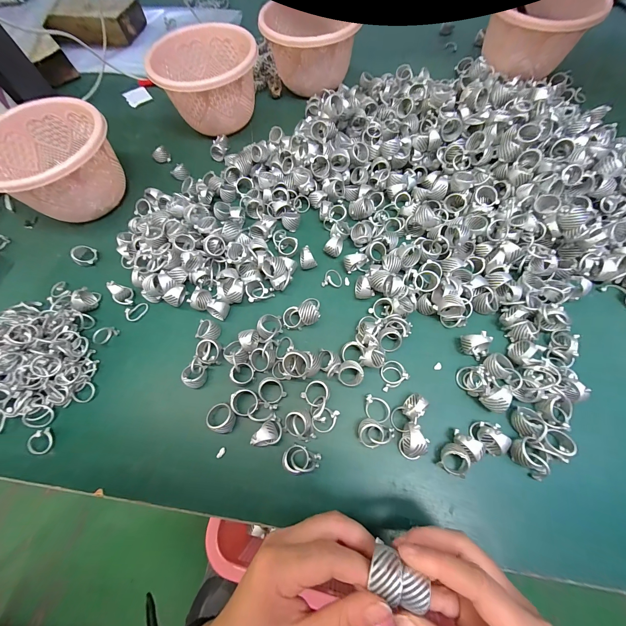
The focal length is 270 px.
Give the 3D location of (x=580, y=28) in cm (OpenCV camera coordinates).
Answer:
(35.4, -37.7, 36.0)

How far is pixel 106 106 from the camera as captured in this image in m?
0.481

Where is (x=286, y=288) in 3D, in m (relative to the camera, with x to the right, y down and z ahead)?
(-0.031, -0.028, 0.310)

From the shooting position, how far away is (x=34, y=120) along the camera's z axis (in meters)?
0.343

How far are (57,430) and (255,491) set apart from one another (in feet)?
0.664

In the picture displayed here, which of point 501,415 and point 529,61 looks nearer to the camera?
point 501,415

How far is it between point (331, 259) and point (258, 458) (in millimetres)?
223

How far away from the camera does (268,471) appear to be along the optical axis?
240 mm

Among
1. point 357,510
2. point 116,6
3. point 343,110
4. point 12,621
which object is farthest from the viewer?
point 12,621

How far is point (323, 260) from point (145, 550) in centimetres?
121.7

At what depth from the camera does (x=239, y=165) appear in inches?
14.46

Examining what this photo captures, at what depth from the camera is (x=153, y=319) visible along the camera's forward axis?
307 mm

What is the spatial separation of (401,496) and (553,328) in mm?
218

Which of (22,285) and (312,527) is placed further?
(22,285)

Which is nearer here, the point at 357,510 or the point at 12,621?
the point at 357,510

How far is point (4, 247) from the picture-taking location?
1.184ft

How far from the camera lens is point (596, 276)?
11.23 inches

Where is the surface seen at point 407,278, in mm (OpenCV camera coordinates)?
(103, -38, 295)

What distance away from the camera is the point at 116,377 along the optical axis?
0.933 feet

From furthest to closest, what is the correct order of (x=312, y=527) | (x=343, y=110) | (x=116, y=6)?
(x=116, y=6), (x=343, y=110), (x=312, y=527)

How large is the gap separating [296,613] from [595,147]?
509 millimetres

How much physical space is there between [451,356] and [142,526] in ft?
3.988

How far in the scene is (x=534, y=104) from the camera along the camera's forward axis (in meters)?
0.315
